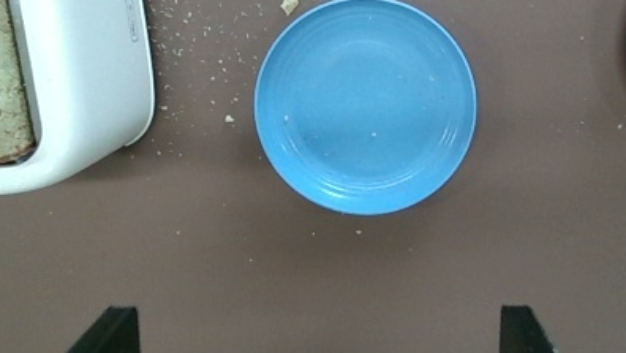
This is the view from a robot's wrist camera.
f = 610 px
the blue plate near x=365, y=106 sideways correction ... right by 14 mm
the blue plate approach depth from the fingertips ... 404 mm
